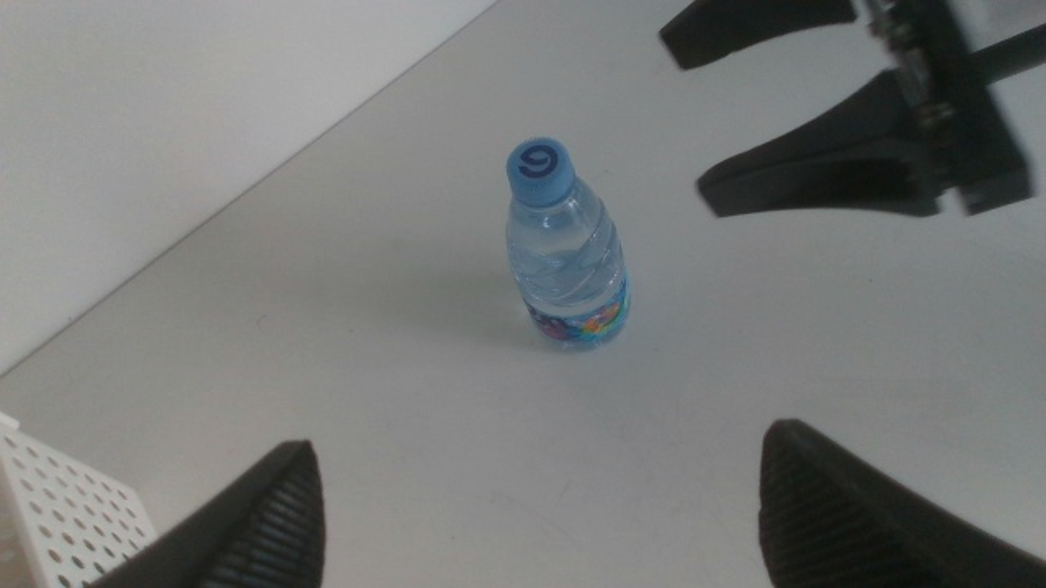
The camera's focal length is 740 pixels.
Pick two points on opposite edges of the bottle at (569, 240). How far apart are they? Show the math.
True size ≈ 5.9 cm
Edge pixels: (509, 253), (614, 231)
Apparent size = √((614 − 509)² + (253 − 231)²) = 107 px
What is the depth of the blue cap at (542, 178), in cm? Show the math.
True size ≈ 3.2 cm
Edge pixels: (529, 139), (551, 204)
Apparent size = √((551 − 529)² + (204 − 139)²) = 69 px
Depth = focal length × true size / apparent size = 740 × 3.2 / 69 = 34.3 cm
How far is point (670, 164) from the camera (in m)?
0.538
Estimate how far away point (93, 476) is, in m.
0.476
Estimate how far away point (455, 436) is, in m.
0.473
